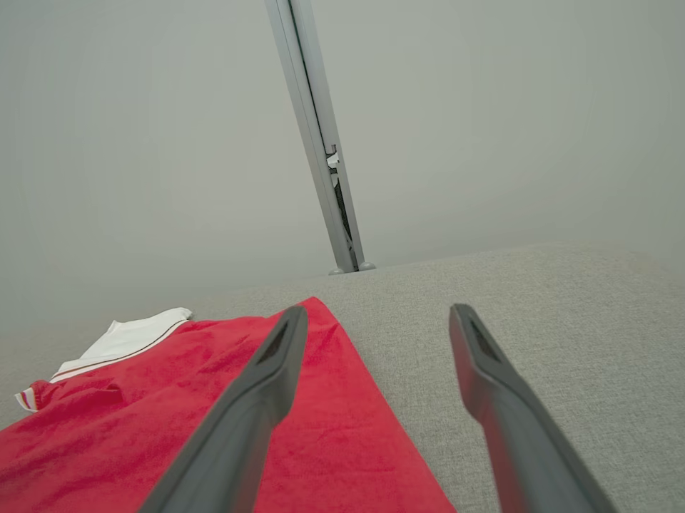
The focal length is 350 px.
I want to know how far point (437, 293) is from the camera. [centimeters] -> ~39.7 centimeters.
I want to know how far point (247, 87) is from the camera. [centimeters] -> ~67.6 centimeters.
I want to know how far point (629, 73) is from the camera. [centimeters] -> ~59.6 centimeters.
